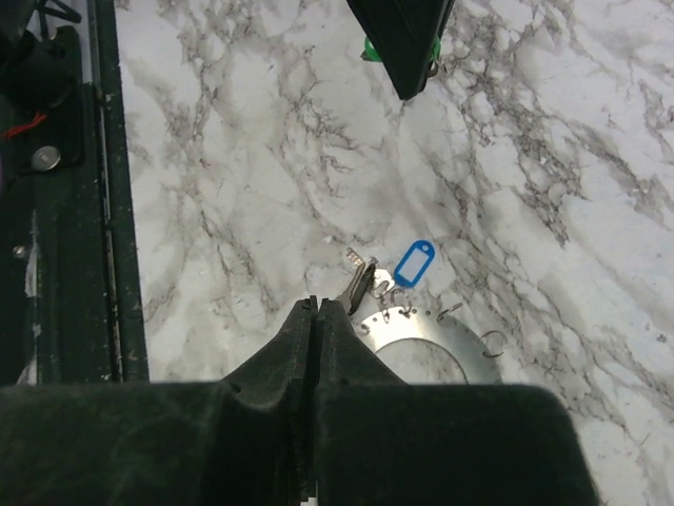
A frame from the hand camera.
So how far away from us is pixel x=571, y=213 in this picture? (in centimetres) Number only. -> 37.8
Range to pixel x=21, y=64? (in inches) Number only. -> 15.5
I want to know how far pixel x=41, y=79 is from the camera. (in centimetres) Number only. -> 41.6
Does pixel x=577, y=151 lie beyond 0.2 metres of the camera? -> Yes
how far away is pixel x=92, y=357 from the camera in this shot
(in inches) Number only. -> 13.8
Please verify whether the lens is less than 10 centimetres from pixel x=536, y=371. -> No
